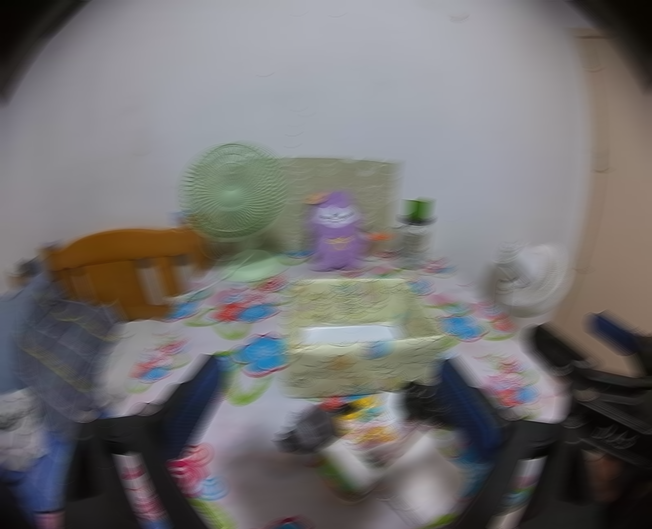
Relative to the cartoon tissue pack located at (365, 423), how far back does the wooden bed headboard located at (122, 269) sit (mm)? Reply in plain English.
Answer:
Depth difference is 434 mm.
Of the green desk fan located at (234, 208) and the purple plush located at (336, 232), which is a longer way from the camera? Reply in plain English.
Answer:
Probably the purple plush.
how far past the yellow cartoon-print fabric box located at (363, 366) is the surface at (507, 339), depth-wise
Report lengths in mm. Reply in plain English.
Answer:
Around 124 mm deeper.
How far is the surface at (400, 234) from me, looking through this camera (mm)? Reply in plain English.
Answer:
It's about 653 mm away.
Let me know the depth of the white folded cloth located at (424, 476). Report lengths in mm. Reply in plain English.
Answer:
Approximately 168 mm.
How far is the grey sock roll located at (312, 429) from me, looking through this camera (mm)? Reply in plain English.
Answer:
The grey sock roll located at (312, 429) sits about 229 mm away.
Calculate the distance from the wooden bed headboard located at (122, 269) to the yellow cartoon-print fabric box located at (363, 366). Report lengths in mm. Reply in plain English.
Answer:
I get 886 mm.
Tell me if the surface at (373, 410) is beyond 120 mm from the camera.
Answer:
Yes.
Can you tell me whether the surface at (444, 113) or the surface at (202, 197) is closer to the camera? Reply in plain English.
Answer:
Closer: the surface at (202, 197)
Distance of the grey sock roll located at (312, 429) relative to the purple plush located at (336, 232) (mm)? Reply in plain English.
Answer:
483 mm or so.
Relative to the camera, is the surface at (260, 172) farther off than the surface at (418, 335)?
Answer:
Yes.
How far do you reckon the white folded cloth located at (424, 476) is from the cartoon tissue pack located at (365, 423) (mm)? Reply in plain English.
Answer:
Somewhere around 90 mm.
